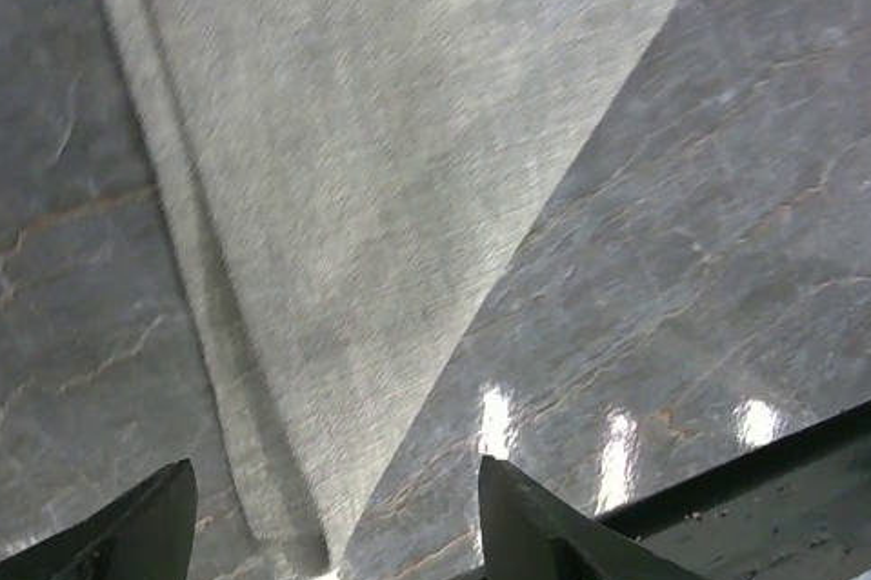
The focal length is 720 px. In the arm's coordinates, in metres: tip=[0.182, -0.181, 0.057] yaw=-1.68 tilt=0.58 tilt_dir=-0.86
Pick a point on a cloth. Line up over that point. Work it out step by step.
Cloth: pixel (366, 119)
Going straight down, the gripper lands at: (262, 387)
Offset right in the image ≈ 0.029 m
Offset up in the image ≈ 0.066 m
Image right, in the arm's axes = (cos(yaw), sin(yaw)) = (cos(-1.68), sin(-1.68)) = (-0.109, -0.994)
Image up, in the arm's axes = (-sin(yaw), cos(yaw)) = (0.994, -0.109)
Move = offset right × image right + offset up × image up = 0.029 × (-0.109, -0.994) + 0.066 × (0.994, -0.109) = (0.062, -0.036) m
New position = tip + move = (0.182, -0.181) + (0.062, -0.036) = (0.244, -0.217) m
Length of the move = √(0.062² + (-0.036)²) = 0.072 m
Lined up before the move (within 0.02 m)? 0.072 ≥ 0.02, so no
